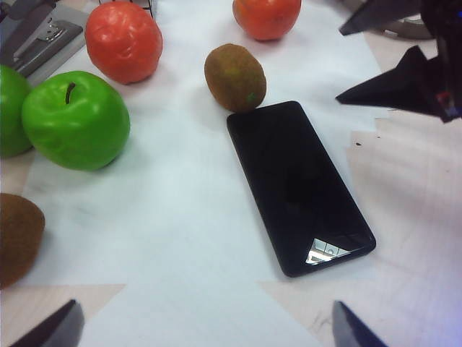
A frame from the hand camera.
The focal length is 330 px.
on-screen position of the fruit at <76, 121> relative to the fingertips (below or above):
Above
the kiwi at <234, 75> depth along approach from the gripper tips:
236 mm
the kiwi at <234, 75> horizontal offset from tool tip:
Right 5 mm
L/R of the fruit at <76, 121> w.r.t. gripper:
Left
